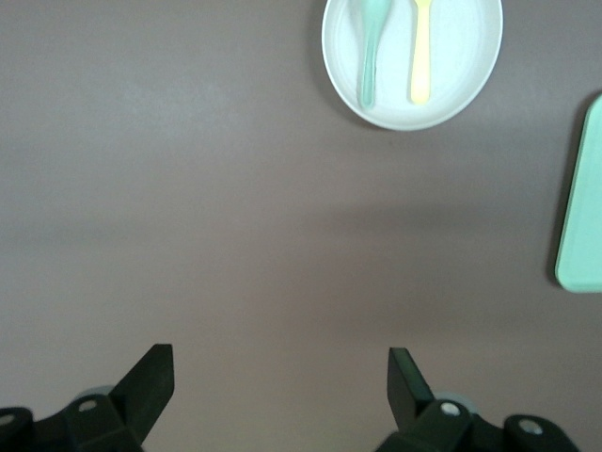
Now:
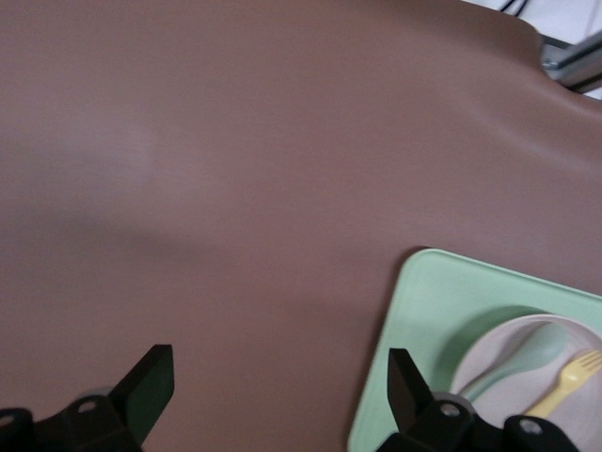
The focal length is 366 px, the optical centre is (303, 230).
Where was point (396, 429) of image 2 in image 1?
on the gripper
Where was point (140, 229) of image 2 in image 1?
[353, 149]
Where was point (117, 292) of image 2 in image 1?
[346, 207]
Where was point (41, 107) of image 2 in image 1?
[242, 68]
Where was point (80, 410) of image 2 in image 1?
on the gripper
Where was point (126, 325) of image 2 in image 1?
[359, 231]
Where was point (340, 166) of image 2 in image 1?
[516, 38]
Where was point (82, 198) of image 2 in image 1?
[298, 137]
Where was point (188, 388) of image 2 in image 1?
[419, 265]
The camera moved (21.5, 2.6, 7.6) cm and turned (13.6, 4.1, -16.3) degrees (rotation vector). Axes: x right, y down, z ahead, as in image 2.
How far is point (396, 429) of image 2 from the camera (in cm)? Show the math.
Match in image 1: it moves with the camera, so can't triangulate
Depth by eye ~ 41.0 cm
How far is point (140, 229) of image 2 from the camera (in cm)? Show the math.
Match in image 1: (353, 149)
Lens distortion: small
Corrected for the turn = (353, 149) rotated by (-13.6, -4.1, 16.3) degrees = (334, 249)
Shift in x = 334 - 140 = 194 px
Pixels from centre = 334 - 303 = 31 px
Depth = (focal length * move right - pixels from centre * move ahead) / shift = (366 * 21.5 - 31 * 7.6) / 194 = (7869 - 235.6) / 194 = 7633.4 / 194 = 39.3 cm
